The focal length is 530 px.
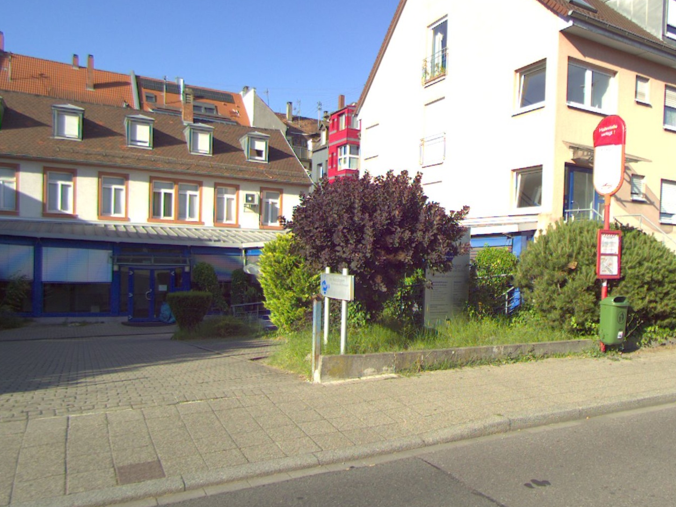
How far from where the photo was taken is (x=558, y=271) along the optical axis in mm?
8404

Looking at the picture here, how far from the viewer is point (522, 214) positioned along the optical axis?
14517 mm

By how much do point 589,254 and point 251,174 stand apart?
21.7 m

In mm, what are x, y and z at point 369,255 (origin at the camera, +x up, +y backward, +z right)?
(-29, -7693, 464)

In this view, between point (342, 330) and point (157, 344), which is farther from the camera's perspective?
point (157, 344)

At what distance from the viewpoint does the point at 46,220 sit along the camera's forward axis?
24.2 meters

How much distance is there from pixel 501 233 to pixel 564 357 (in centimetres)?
701

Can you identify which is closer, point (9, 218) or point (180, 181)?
point (9, 218)

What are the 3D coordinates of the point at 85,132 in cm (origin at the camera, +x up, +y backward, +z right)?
(551, -2625, -1196)

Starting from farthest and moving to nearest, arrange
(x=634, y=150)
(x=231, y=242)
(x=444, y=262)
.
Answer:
(x=231, y=242) > (x=634, y=150) > (x=444, y=262)

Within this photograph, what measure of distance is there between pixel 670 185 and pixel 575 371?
12.6 meters

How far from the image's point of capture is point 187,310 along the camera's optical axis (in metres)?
15.6

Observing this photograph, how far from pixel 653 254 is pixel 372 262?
4.92 meters

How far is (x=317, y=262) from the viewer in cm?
773

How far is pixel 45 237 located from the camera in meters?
21.1

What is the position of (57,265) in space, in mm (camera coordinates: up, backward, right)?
(-474, -21315, -10812)

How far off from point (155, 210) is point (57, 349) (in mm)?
15897

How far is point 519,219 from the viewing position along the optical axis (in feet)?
47.1

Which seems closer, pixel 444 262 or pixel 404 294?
pixel 444 262

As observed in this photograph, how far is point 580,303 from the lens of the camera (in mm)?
8057

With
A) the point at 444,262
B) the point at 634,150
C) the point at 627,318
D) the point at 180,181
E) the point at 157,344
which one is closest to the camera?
the point at 444,262

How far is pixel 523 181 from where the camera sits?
17850 mm

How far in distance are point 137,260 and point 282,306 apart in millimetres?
10349
